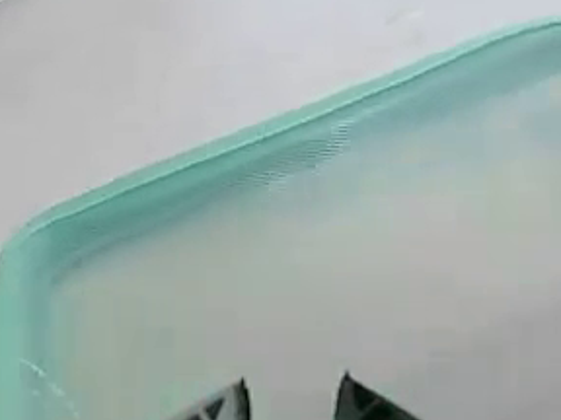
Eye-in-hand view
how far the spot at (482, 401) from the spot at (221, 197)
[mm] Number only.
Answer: 122
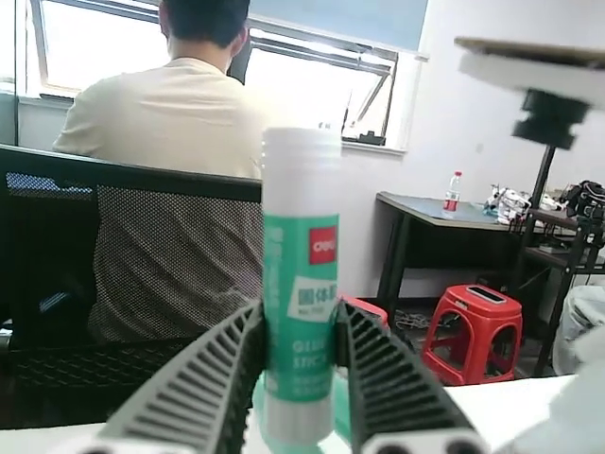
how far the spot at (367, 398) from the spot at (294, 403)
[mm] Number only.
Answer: 36
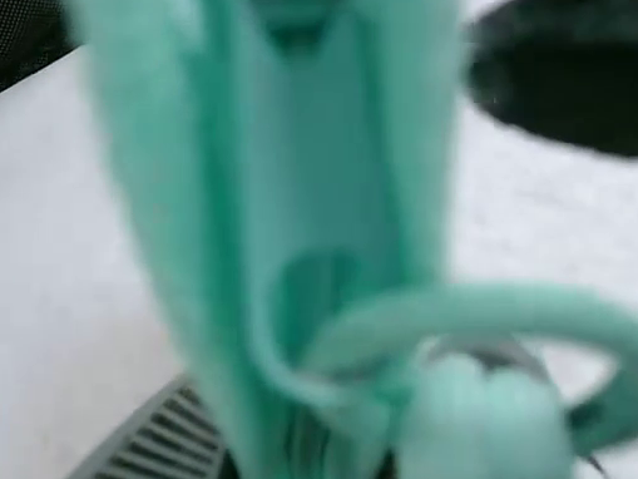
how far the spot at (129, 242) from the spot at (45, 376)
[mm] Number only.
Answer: 61
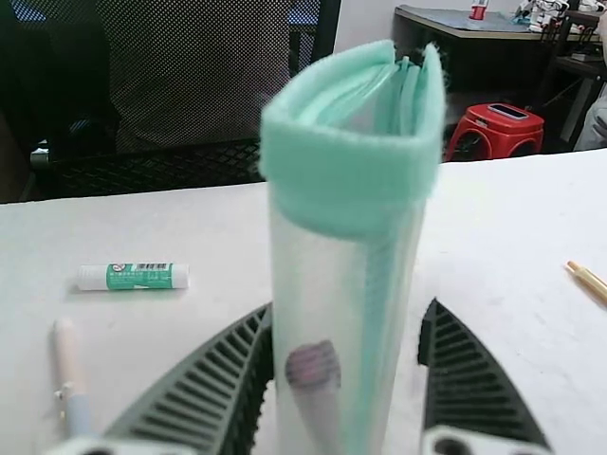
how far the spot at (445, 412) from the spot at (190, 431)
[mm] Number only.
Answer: 51
